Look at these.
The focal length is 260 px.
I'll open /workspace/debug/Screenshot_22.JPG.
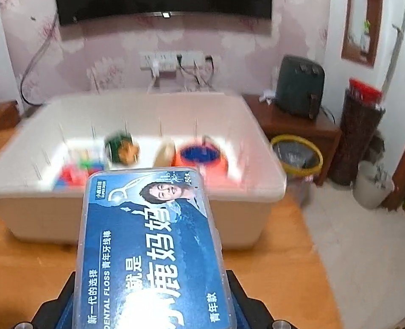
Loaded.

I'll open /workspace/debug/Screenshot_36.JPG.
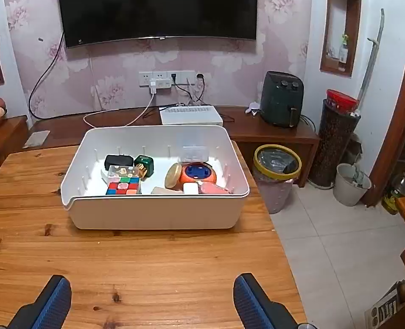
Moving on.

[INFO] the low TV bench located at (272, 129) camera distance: 144.7 cm.
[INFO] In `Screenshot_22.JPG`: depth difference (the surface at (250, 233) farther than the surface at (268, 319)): 17.3 cm.
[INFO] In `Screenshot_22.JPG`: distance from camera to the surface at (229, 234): 24.9 cm.
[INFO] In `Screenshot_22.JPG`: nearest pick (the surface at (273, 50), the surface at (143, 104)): The surface at (143, 104).
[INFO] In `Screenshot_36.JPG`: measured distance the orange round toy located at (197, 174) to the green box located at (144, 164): 11.2 cm.
